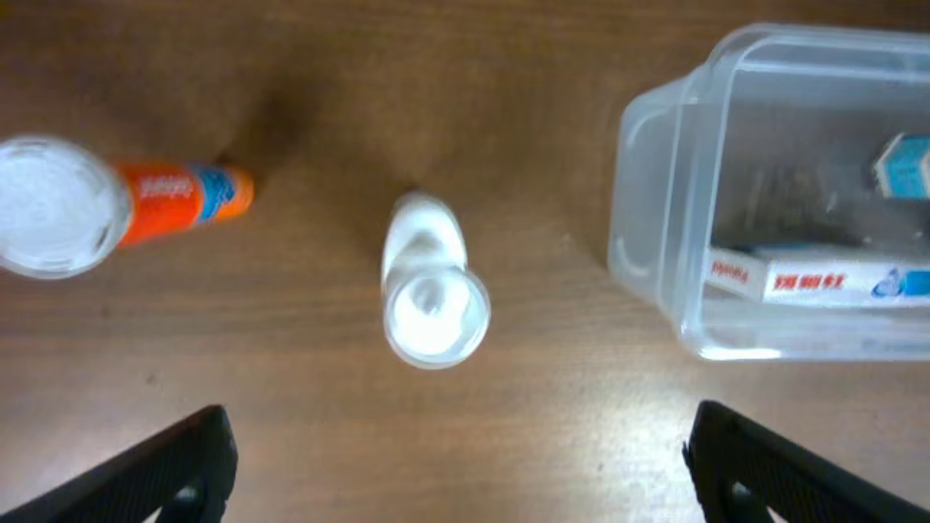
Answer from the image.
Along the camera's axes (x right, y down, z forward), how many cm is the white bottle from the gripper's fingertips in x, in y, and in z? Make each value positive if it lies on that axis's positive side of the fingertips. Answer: (-0.7, -2.2, 3.9)
